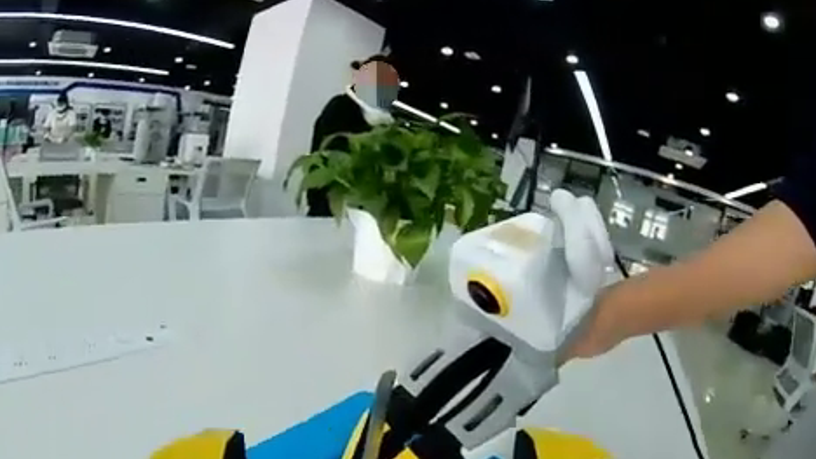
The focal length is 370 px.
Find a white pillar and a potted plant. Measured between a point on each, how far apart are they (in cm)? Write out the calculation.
White pillar: pixel (306, 41), depth ≈ 281.6 cm
Potted plant: pixel (401, 178), depth ≈ 60.2 cm
Offset across the image ≈ 201.3 cm
Depth offset = 281.6 − 60.2 = 221.4 cm
Straight-line distance = √(offset across the image² + depth offset²) = √(201.3² + 221.4²) = 299.2 cm
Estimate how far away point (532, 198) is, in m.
1.902
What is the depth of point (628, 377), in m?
0.452
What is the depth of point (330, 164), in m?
0.646
